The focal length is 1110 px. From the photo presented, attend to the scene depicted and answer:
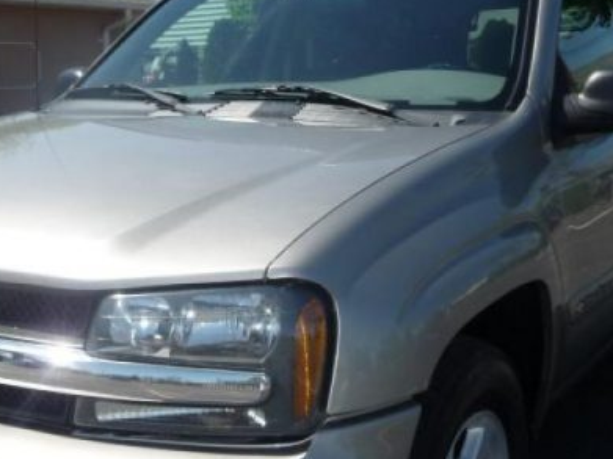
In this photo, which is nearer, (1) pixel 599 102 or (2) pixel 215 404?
(2) pixel 215 404

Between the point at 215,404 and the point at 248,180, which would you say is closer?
the point at 215,404

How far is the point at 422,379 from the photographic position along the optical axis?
2342 mm

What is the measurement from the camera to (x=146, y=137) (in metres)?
3.05

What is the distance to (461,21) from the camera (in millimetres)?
3536

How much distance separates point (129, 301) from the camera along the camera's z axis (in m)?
2.15

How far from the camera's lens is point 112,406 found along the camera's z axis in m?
2.14

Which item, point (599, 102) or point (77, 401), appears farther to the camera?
point (599, 102)

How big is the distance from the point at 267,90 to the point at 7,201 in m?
1.18

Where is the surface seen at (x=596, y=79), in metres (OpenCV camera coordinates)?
(0.79, -0.41, 3.16)

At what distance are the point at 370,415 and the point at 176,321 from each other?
1.41ft

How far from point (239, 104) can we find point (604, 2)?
5.05ft

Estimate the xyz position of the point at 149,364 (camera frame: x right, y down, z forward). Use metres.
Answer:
(-0.30, 0.26, 2.13)

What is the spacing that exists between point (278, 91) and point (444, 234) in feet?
3.50

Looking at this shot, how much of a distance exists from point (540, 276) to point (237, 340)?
115 centimetres

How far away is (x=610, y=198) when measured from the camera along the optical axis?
142 inches

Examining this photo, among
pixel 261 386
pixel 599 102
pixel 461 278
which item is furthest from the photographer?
pixel 599 102

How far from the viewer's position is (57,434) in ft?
7.08

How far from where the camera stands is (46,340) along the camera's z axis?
2.19 m

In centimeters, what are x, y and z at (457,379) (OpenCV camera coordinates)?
(34, 34, 251)

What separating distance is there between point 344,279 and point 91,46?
20063 millimetres

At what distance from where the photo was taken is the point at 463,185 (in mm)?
2693

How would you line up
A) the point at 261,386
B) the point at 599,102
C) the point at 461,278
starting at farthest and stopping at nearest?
the point at 599,102, the point at 461,278, the point at 261,386
